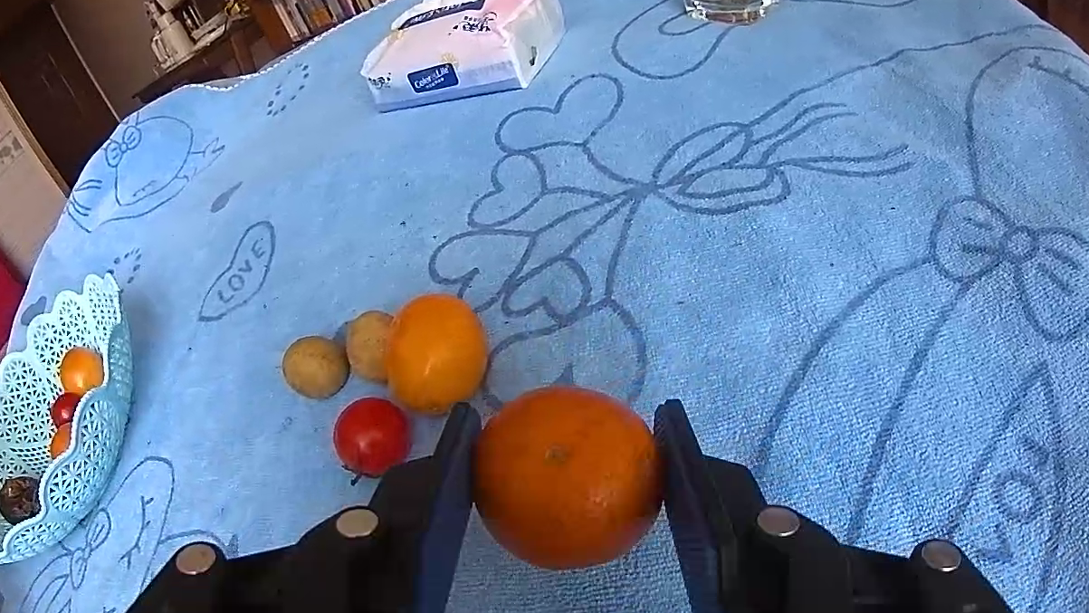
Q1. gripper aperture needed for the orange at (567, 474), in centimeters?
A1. Around 3.7 cm

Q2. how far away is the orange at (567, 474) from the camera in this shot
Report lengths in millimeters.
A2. Around 97 mm

